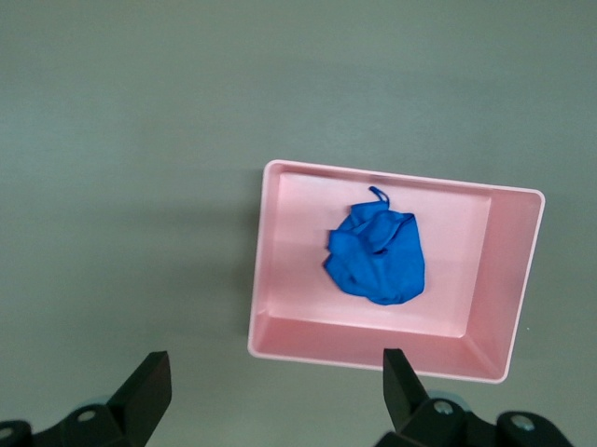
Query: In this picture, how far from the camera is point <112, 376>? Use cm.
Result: It's roughly 56.6 cm from the lens.
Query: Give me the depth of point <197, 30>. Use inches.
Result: Point <197, 30> sits about 18.9 in away.
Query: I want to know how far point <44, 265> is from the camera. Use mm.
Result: I'd say 539 mm.
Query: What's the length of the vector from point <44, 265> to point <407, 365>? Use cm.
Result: Around 58.9 cm.
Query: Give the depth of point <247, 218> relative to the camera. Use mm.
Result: 520 mm or so.
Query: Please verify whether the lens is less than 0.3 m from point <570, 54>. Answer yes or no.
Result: No
